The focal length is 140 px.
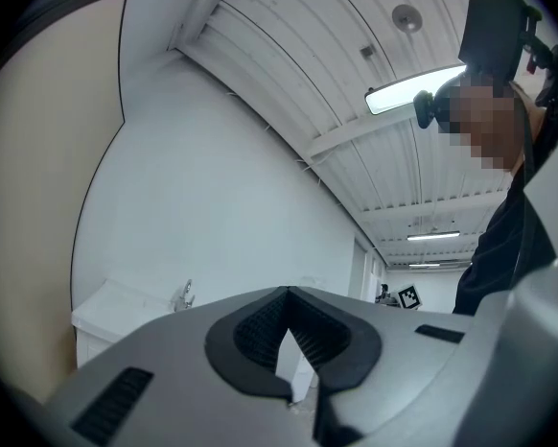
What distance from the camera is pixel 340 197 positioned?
235.6cm

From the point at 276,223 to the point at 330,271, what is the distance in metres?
1.348

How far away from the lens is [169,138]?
0.903 meters

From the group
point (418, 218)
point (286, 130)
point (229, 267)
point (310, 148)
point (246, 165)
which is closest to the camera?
point (229, 267)

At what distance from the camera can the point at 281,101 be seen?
4.454ft

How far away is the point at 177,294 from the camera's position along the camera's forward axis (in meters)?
0.880

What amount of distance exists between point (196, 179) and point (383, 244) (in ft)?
16.410

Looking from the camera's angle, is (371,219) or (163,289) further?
(371,219)

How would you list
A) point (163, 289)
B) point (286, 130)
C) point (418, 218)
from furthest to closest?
point (418, 218) > point (286, 130) > point (163, 289)

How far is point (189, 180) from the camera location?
3.348 ft

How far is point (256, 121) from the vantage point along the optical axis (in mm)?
1507

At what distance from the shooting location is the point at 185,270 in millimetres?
954

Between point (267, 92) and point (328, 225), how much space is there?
81.46 inches

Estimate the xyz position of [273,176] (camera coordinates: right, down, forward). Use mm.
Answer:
(-64, -548, 1615)

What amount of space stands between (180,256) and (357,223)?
3190 mm

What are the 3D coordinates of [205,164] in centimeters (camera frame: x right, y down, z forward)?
(-63.0, -49.7, 111.4)

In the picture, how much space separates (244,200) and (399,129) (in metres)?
1.896

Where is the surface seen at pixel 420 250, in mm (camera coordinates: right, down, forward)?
(4859, 1000, 3695)

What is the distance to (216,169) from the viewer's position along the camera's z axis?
117.4 cm

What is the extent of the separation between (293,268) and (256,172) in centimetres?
117.6

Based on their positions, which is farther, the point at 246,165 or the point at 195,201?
the point at 246,165

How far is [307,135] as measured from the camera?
5.603 feet

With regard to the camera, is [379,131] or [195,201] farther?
[379,131]
